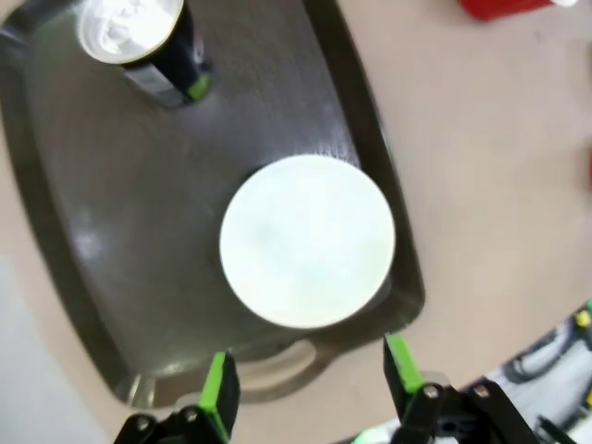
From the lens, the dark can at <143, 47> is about 118 mm away.
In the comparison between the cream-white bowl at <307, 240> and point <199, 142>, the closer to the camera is the cream-white bowl at <307, 240>.
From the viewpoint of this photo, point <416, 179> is 269 mm away.
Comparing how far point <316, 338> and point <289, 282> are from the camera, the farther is point <316, 338>.
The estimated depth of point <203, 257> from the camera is 254 mm.
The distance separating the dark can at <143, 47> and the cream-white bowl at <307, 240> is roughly 143 mm.
